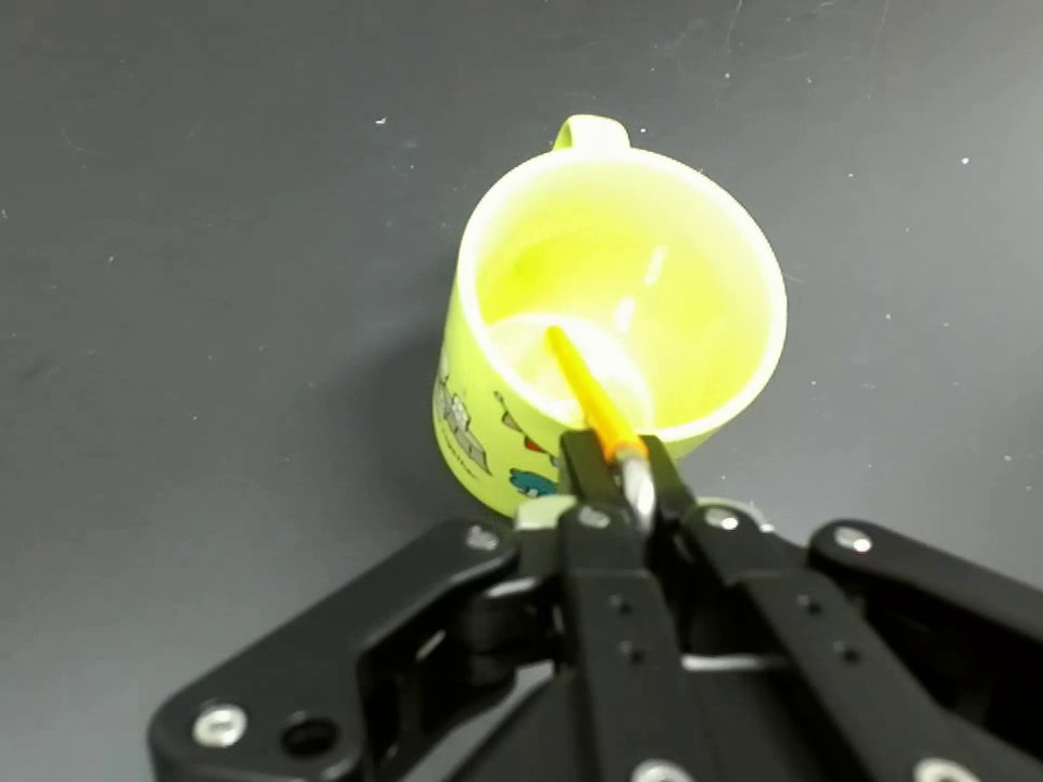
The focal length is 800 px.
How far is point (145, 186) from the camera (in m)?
0.310
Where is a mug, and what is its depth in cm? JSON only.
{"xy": [615, 251], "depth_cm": 24.2}
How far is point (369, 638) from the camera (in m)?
0.098
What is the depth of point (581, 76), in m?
0.358
